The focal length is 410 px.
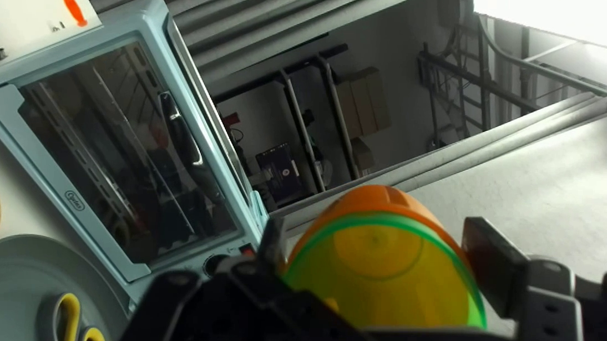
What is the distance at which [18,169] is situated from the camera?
1.355ft

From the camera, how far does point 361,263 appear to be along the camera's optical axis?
15.5 cm

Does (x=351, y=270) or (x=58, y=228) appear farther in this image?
(x=58, y=228)

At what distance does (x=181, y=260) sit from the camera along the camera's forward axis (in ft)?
1.566

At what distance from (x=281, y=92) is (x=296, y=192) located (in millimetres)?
689

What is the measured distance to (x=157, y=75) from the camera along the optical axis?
37.2 centimetres

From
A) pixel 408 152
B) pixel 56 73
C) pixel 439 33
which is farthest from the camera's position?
pixel 408 152

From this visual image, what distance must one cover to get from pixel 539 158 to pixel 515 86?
0.759 meters

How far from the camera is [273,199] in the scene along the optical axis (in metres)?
2.807

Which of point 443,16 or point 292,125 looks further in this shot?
point 292,125

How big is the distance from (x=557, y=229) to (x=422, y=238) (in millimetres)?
1264

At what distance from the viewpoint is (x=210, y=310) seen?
0.109 meters

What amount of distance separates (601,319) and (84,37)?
380mm

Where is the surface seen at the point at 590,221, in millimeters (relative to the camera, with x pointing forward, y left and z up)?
(1188, -822, -147)

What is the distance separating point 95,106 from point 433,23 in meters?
2.501

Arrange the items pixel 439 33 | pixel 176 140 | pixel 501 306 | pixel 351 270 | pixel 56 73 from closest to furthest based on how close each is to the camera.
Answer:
pixel 501 306 → pixel 351 270 → pixel 56 73 → pixel 176 140 → pixel 439 33

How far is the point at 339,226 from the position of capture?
15.6cm

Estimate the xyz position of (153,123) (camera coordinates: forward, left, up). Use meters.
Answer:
(0.400, 0.147, 0.046)

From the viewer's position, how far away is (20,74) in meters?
0.341

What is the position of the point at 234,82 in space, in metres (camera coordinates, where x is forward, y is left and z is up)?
(2.524, 0.424, 0.545)

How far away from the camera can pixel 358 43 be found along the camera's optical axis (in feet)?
8.253

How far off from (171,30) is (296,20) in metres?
1.562

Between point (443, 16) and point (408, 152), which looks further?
point (408, 152)
